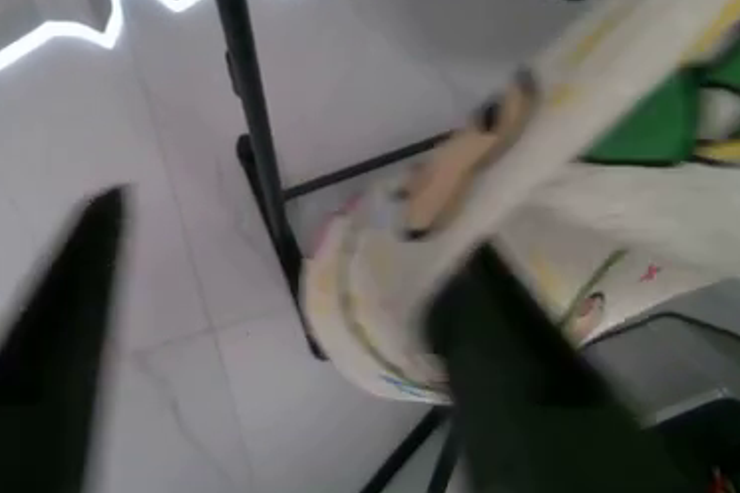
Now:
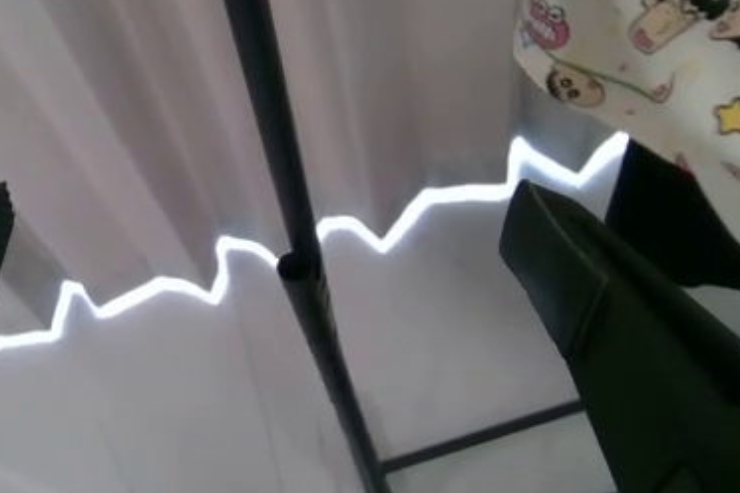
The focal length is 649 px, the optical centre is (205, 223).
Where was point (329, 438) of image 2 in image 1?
[229, 173]
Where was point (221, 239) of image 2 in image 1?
out of view
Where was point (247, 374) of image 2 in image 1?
[147, 119]
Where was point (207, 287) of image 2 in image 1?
[101, 29]
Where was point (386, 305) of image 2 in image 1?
[286, 47]
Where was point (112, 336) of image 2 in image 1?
[1, 90]
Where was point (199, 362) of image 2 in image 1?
[98, 110]
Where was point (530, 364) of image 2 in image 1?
[418, 98]
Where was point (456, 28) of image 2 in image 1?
out of view
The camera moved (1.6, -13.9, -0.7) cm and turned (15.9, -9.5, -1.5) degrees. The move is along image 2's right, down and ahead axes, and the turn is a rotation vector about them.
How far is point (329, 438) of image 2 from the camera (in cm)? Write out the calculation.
Match in image 1: (229, 173)
Lens distortion: small
Corrected for the turn = (229, 173) rotated by (-15.9, 9.5, 1.5) degrees = (339, 358)
Parallax in y = 358 - 438 = -80 px
Pixels from centre = 358 - 223 = 135 px
Depth = (focal length · move down - pixels from centre · move ahead) / parallax = (649 · (-13.9) - 135 · (-0.7)) / (-80) = (-9021.1 - (-94.5)) / (-80) = -8926.6 / (-80) = 111.6 cm
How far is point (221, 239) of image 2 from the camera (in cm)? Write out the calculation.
Match in image 1: out of view, so can't triangulate
Depth by eye ≈ 133.9 cm
